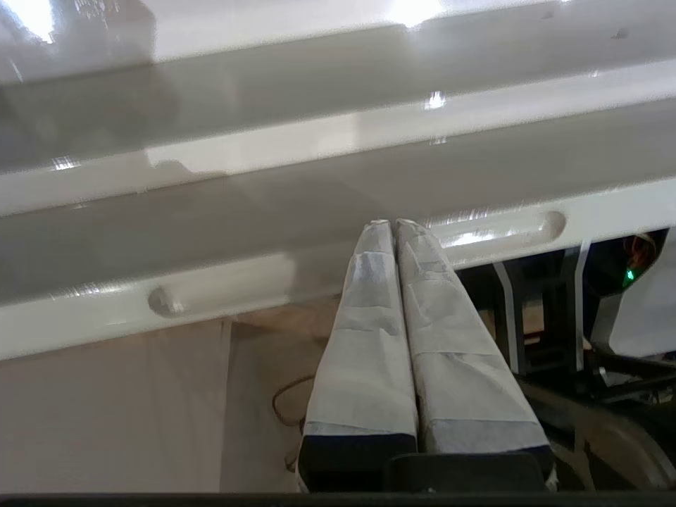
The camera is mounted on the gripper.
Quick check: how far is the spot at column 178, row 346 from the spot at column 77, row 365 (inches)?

It's about 7.8in.

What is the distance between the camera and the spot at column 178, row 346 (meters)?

That's 0.866m.

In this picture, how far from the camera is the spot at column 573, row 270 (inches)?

I'd estimate 25.7in.

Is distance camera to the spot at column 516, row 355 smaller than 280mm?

no

